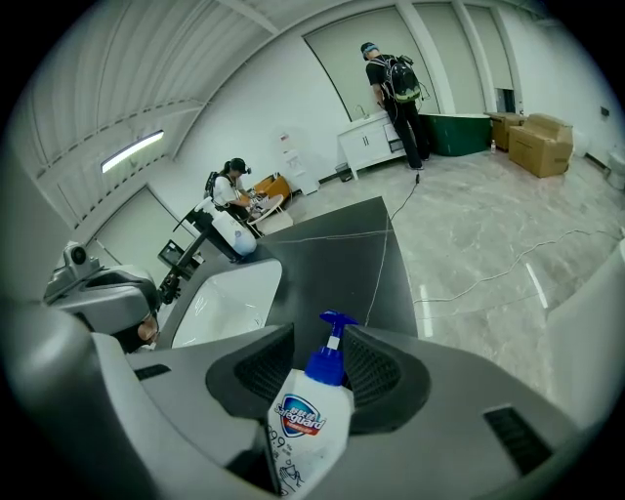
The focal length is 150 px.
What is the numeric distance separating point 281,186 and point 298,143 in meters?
0.88

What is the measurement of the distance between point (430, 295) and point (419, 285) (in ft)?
0.30

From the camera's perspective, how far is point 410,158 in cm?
152.3

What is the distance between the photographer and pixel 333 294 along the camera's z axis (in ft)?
0.58

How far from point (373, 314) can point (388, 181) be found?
2088 millimetres

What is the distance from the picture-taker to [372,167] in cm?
221.0

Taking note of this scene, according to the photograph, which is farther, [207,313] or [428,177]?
[428,177]

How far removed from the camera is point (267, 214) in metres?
1.73

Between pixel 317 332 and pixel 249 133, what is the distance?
3.32 meters

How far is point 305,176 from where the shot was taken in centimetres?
246.5

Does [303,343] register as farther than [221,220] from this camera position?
No

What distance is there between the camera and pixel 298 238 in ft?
1.01

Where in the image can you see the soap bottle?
[307,422]

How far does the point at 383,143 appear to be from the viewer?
1666 mm

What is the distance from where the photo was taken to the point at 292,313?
18.6 cm

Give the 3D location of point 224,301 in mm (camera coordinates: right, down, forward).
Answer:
(-328, 175, 472)

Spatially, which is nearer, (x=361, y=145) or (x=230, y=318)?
(x=230, y=318)

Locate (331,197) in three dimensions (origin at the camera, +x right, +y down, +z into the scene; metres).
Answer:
(0.256, -0.844, 2.167)
